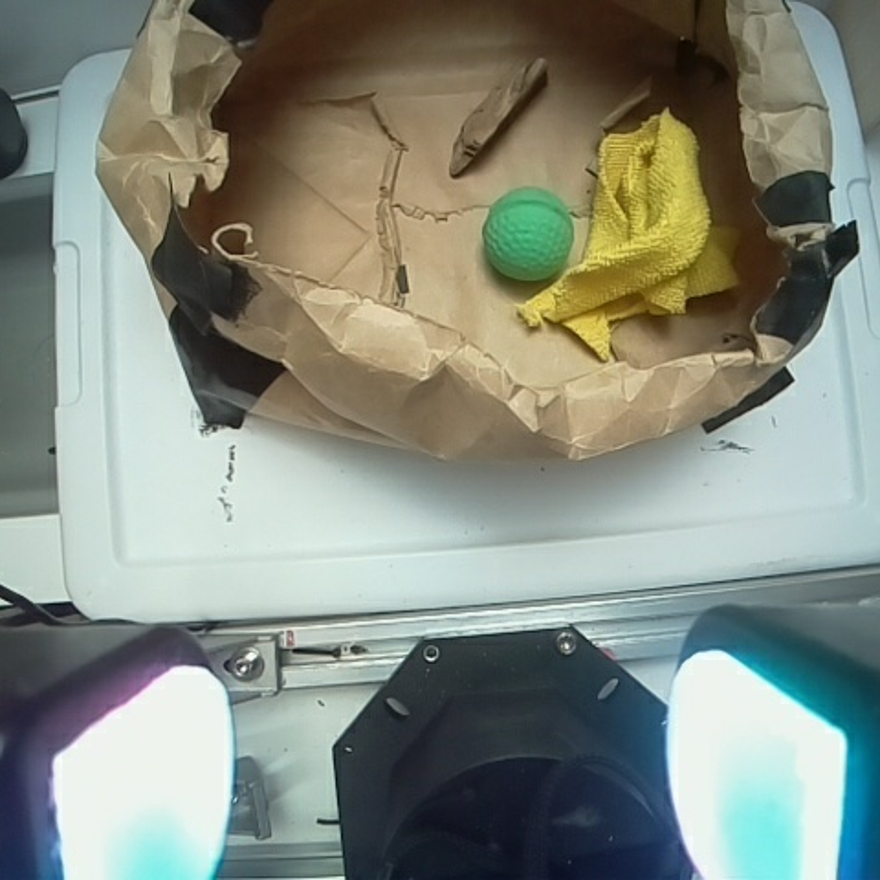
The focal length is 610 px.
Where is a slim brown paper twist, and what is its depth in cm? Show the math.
Position in the image: (497, 114)
Opposite edges: (449, 165), (540, 57)
Apparent span = √((540 − 449)² + (165 − 57)²) = 141 px
Real span ≈ 7.5 cm
Depth = focal length × real span / apparent span = 610 × 7.5 / 141 = 32.4 cm
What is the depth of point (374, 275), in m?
0.302
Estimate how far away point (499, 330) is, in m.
0.302
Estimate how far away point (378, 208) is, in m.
0.306
